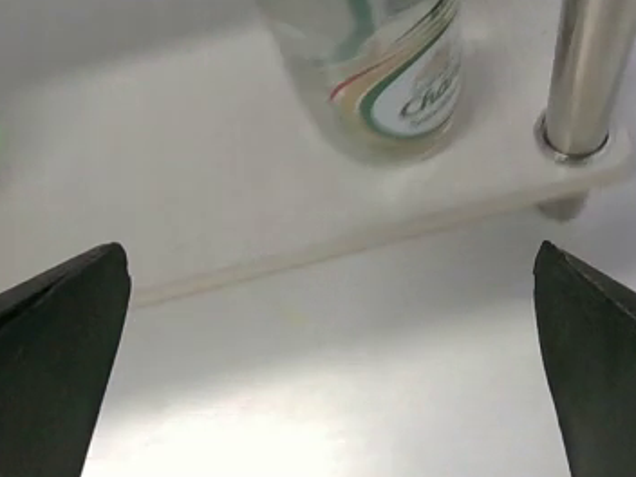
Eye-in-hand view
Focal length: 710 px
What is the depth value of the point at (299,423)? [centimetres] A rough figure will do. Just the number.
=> 33
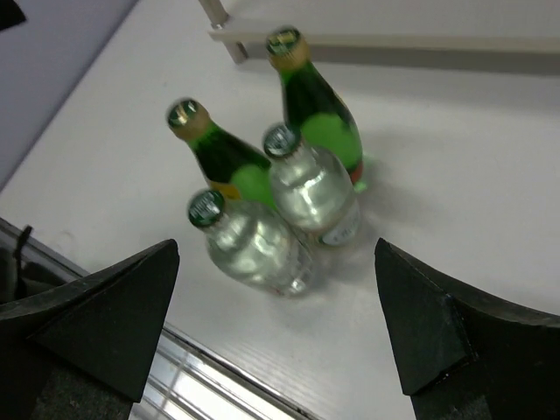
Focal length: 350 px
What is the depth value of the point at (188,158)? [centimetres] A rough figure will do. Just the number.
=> 48
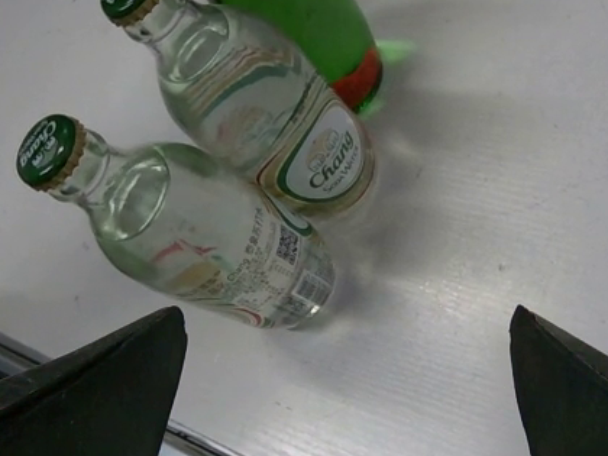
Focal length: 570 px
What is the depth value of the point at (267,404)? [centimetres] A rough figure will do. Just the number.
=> 32
